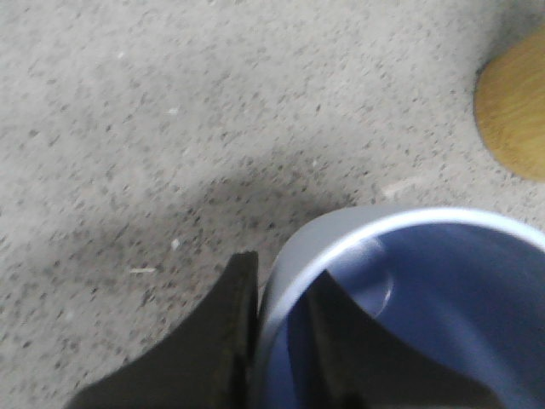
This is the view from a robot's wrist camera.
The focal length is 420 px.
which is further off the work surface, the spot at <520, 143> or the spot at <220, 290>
The spot at <220, 290>
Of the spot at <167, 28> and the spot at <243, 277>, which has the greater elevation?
The spot at <243, 277>
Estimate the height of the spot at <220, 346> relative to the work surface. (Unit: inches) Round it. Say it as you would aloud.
Five inches
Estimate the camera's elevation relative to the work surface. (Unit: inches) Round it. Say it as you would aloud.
Eight inches
